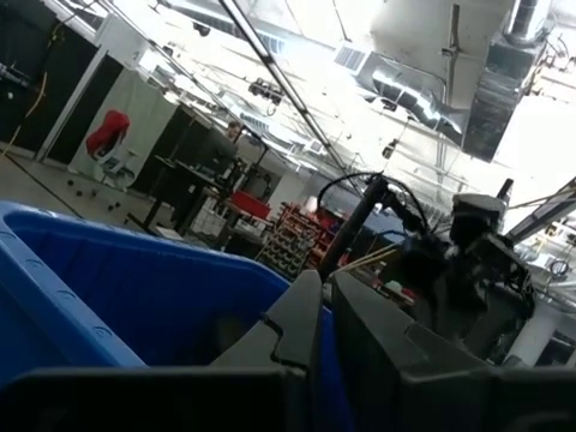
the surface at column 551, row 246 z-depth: 182 inches.
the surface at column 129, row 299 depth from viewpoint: 15 inches.
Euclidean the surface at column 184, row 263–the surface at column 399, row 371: 15 inches.
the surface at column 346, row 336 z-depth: 3 inches.
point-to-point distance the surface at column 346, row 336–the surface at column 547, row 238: 216 inches.
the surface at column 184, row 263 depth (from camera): 17 inches.
